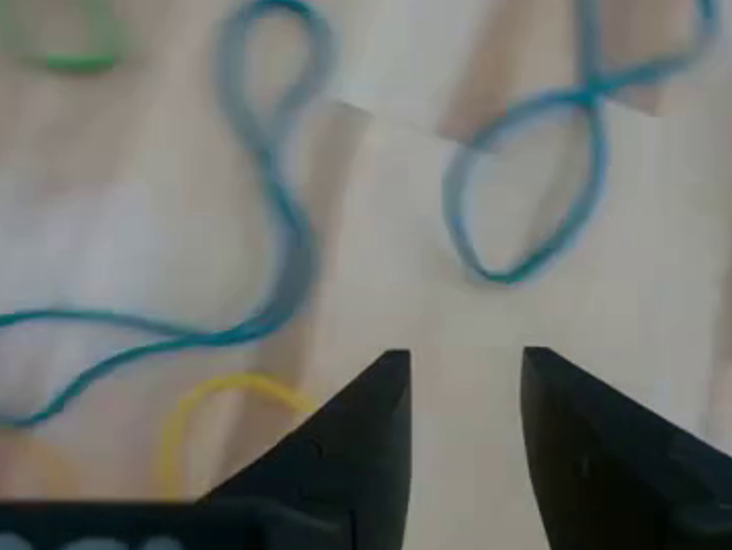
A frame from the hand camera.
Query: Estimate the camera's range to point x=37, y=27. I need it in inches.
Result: 6.4
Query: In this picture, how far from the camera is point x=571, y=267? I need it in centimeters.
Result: 17.4
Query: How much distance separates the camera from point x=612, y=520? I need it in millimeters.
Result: 71
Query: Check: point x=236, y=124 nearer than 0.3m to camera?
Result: Yes.
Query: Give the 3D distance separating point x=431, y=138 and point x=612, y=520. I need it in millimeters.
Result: 120
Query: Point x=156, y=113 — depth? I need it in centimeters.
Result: 16.5
